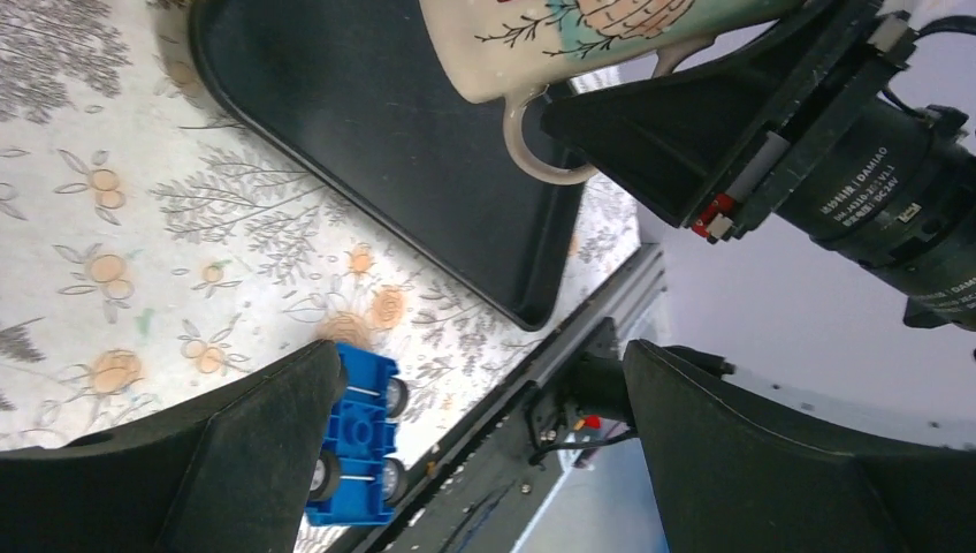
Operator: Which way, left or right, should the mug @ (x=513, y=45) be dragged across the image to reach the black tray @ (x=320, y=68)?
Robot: Left.
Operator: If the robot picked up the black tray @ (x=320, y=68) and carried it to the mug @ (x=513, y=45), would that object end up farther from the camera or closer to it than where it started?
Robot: Closer.
